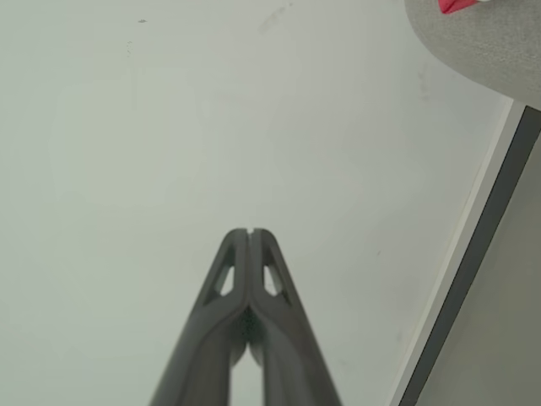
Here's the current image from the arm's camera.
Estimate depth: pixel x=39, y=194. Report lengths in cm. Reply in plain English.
The distance between the lens and pixel x=39, y=194 is 60.7 centimeters.

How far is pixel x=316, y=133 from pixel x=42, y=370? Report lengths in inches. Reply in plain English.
The distance separating pixel x=316, y=133 and pixel x=42, y=370 is roughly 27.4 inches.

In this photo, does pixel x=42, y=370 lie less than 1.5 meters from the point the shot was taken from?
yes

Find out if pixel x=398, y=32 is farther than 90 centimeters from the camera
no

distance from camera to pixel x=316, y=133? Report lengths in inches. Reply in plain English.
Looking through the camera, pixel x=316, y=133 is about 23.8 inches away.

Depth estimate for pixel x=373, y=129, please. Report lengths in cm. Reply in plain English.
Along the camera's viewing axis, pixel x=373, y=129 is 61.1 centimeters out.

